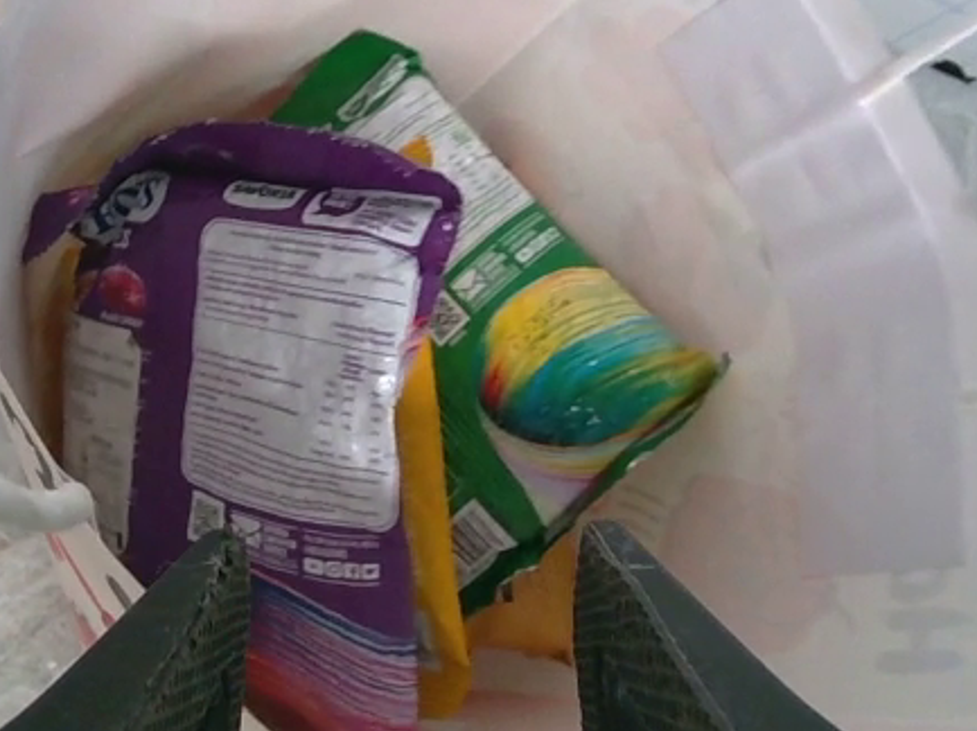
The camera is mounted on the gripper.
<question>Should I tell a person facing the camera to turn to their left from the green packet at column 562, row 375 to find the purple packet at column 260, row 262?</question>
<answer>No</answer>
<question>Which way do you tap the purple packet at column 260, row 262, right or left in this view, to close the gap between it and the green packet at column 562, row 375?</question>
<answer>Right</answer>
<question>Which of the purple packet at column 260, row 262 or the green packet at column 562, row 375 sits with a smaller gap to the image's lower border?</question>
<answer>The green packet</answer>
